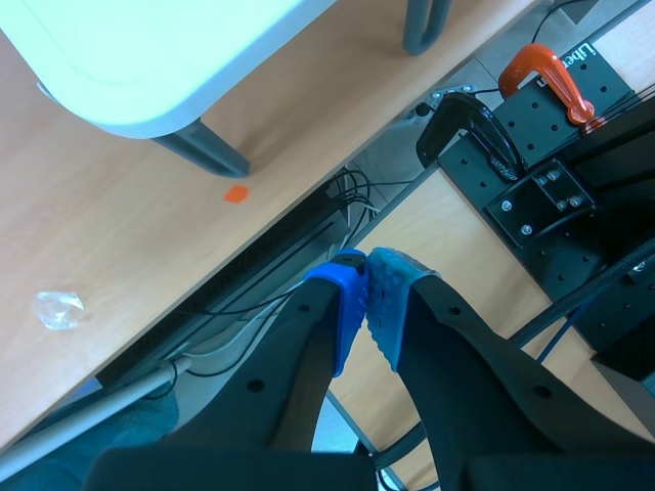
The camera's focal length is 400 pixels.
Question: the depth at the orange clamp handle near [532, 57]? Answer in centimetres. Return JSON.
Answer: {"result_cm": 39.6}

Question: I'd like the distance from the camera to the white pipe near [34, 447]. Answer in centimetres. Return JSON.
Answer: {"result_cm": 64.2}

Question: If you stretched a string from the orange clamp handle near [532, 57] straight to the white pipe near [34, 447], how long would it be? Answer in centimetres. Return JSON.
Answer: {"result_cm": 88.2}

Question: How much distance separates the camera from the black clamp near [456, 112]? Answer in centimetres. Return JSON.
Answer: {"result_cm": 40.7}

